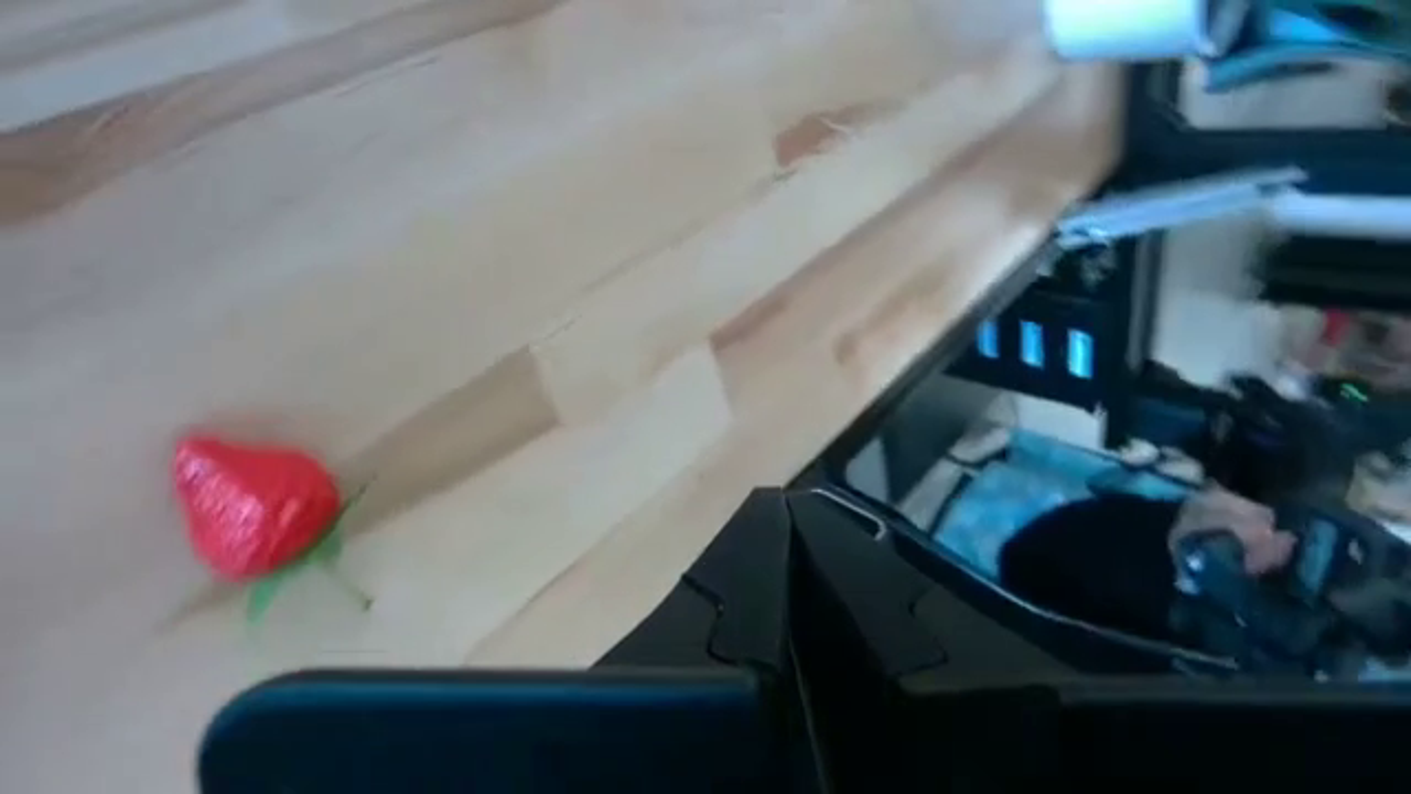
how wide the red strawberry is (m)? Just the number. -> 0.033
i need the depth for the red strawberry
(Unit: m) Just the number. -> 0.159
